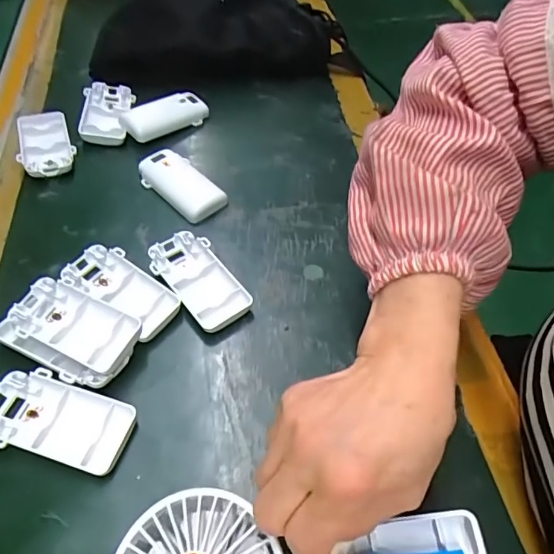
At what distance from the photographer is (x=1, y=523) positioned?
10.89 inches

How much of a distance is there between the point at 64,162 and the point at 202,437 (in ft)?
1.004

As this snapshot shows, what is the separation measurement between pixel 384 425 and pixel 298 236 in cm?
24.1

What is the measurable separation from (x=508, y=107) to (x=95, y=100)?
44.3 centimetres

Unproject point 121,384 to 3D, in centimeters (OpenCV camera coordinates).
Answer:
(-11.1, 7.6, 33.3)

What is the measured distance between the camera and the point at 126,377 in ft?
1.108

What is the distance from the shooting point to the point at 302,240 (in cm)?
42.1

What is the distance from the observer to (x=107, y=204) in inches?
17.58

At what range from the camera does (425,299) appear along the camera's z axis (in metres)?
0.233

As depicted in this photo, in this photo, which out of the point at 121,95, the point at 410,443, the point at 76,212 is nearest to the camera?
the point at 410,443

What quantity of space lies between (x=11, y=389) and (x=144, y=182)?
0.224 meters

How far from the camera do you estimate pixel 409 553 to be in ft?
0.759

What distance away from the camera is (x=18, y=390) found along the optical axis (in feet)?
1.041

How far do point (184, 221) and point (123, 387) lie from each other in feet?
0.543

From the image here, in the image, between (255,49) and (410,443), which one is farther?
(255,49)

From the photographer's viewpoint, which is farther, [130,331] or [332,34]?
[332,34]

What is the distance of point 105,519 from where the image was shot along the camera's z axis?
277 millimetres

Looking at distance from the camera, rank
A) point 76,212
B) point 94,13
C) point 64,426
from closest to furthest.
1. point 64,426
2. point 76,212
3. point 94,13

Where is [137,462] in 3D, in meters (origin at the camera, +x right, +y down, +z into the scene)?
(-0.089, 0.118, 0.298)

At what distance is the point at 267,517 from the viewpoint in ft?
0.722

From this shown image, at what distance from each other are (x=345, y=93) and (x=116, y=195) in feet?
0.988

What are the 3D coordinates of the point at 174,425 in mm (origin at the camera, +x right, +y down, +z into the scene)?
(-69, 100, 315)

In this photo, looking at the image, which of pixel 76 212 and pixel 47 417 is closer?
pixel 47 417
